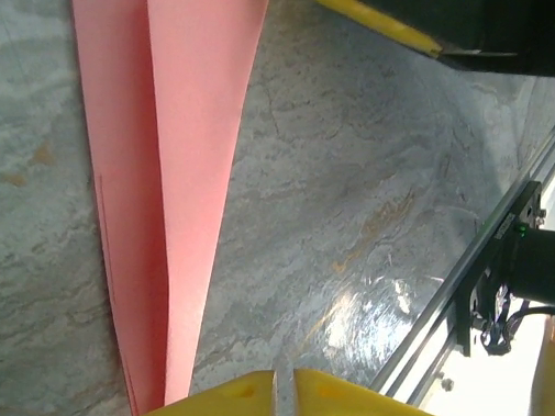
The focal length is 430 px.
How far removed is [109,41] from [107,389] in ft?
0.284

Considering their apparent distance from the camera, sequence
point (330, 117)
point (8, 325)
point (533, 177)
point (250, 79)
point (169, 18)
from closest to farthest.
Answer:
point (8, 325) < point (169, 18) < point (250, 79) < point (330, 117) < point (533, 177)

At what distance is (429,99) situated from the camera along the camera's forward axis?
0.232m

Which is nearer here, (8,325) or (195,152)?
(8,325)

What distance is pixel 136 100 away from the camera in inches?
4.22

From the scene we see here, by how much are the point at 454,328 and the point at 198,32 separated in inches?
11.31

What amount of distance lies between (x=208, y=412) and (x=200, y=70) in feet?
0.289

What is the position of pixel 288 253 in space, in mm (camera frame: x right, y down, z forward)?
(4, 17, 160)

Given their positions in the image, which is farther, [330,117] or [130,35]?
[330,117]

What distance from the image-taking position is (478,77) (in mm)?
282

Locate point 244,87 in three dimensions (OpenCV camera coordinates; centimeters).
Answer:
(-1.0, -3.7, 13.3)

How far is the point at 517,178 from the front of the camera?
15.38 inches

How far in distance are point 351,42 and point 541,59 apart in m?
0.078

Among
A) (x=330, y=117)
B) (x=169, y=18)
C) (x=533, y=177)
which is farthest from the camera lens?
(x=533, y=177)

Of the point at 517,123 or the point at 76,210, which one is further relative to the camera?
the point at 517,123

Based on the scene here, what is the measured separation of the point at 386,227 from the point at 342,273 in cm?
4.1

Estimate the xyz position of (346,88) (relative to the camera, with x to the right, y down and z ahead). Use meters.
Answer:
(0.028, -0.048, 0.174)

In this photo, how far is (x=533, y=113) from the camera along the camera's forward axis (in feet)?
1.328

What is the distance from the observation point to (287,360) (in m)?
0.167

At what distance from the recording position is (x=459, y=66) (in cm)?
14.0

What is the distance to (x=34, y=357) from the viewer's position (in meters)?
0.096

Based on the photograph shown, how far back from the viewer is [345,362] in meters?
0.202
